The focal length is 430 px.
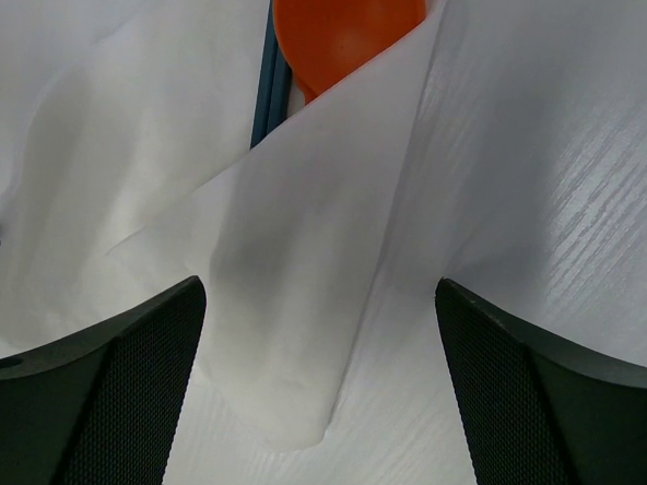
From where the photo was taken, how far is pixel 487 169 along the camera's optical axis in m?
0.132

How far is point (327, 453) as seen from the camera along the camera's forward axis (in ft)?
0.654

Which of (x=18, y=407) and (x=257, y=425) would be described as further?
(x=257, y=425)

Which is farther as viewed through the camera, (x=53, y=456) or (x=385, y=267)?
(x=385, y=267)

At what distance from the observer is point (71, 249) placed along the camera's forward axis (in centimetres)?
20.5

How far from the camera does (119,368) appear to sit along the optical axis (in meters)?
0.090

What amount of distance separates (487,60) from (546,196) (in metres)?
0.044

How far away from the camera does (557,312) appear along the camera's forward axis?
5.52 inches

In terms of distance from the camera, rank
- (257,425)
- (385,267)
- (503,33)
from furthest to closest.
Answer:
(257,425)
(385,267)
(503,33)

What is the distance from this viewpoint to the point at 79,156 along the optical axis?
183mm

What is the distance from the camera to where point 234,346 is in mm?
192

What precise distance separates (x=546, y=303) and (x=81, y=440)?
0.134m

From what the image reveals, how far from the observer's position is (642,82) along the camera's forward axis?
11.1cm

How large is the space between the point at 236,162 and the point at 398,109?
62 mm

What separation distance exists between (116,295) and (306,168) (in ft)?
0.399

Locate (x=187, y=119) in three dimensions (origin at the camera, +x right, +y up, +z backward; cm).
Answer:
(-5.1, 4.6, -15.9)

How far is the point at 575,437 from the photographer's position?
68 millimetres

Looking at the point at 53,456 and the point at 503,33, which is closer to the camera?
the point at 53,456

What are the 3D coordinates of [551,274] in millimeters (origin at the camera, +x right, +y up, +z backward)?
(73, -10, -137)

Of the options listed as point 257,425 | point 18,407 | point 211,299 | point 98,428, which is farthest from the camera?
point 257,425

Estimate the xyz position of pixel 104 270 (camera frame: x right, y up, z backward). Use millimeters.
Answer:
(-104, -13, -203)

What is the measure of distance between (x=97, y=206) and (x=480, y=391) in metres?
0.171

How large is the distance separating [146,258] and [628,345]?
0.614 feet
